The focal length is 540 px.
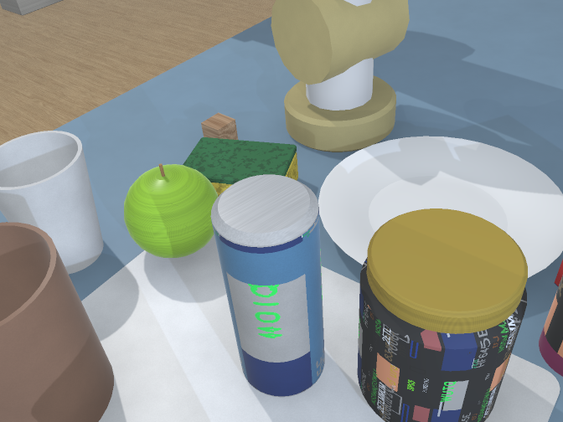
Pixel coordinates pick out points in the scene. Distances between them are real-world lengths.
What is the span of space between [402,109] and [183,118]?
239 millimetres

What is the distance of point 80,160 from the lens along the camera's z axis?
383mm

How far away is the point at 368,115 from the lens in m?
0.51

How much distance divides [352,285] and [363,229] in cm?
5.4

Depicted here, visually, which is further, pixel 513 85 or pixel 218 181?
pixel 513 85

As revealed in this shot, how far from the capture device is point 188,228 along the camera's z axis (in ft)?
1.28

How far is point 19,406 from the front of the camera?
0.901 feet

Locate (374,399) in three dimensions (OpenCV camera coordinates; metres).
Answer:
(0.052, 0.106, 0.305)

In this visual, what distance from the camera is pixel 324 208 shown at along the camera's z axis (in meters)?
0.44

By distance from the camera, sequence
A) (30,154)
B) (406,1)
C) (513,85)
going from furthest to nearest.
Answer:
1. (513,85)
2. (406,1)
3. (30,154)

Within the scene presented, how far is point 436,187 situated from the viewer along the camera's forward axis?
0.47 m

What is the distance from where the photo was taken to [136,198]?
39.2 centimetres

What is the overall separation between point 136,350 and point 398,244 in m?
0.20

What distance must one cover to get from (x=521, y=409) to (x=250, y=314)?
168 millimetres

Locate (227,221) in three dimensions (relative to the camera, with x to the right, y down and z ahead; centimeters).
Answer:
(-2.5, 0.5, 25.3)

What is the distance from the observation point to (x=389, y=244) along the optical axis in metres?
0.27

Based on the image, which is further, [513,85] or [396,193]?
[513,85]
